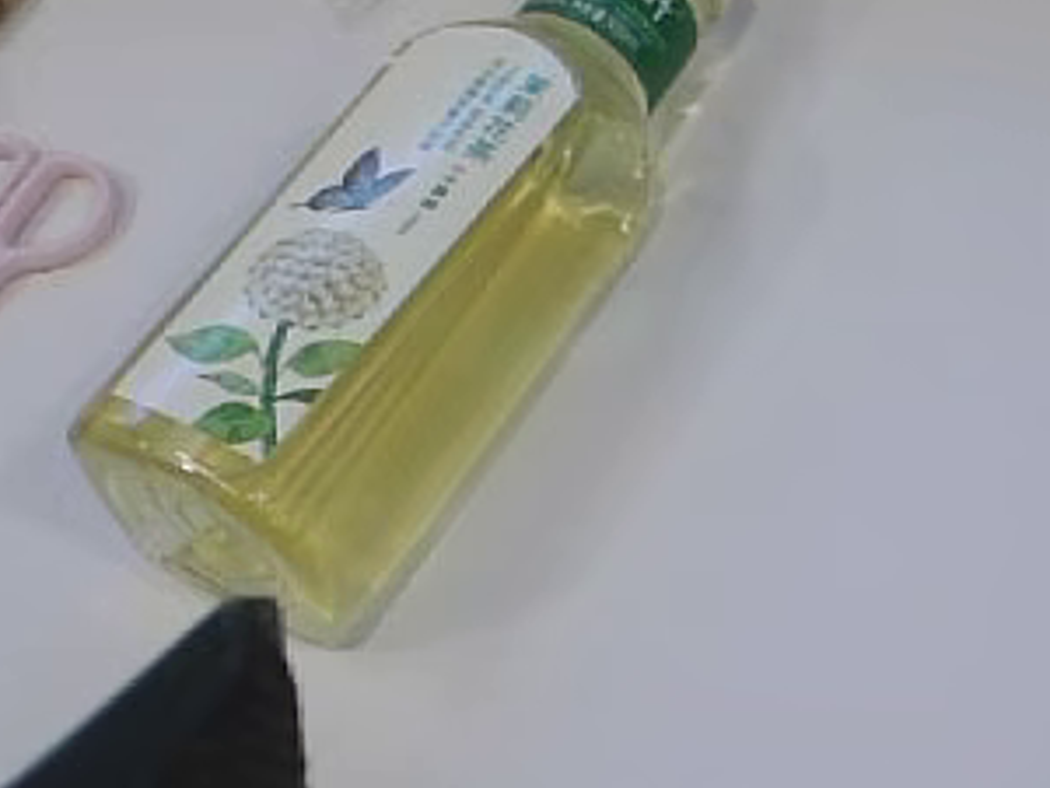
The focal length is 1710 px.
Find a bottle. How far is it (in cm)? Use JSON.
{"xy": [285, 443], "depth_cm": 32.2}
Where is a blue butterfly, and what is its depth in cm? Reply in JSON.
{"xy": [362, 187], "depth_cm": 35.9}
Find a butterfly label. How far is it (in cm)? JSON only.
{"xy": [470, 99], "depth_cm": 37.3}
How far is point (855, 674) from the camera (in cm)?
35.4
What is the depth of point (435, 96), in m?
0.37
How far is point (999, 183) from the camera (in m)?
0.43
